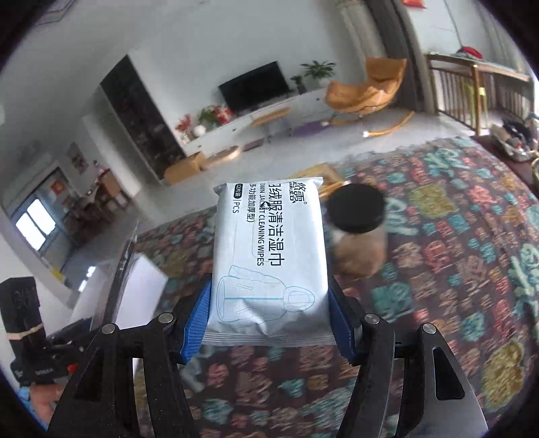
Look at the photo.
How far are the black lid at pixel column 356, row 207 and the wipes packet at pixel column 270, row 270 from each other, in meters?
Measured in 3D, the distance from the black lid at pixel column 356, row 207 to the wipes packet at pixel column 270, row 270 is 0.176 meters.
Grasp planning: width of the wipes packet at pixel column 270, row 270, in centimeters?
For the wipes packet at pixel column 270, row 270, the width is 6.1 centimeters.
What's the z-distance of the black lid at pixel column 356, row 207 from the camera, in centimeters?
Along the camera's viewing axis, the black lid at pixel column 356, row 207 is 23.8 centimeters out.
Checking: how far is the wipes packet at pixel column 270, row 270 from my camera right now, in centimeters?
From the viewpoint of this photo, the wipes packet at pixel column 270, row 270 is 10.7 centimeters away.
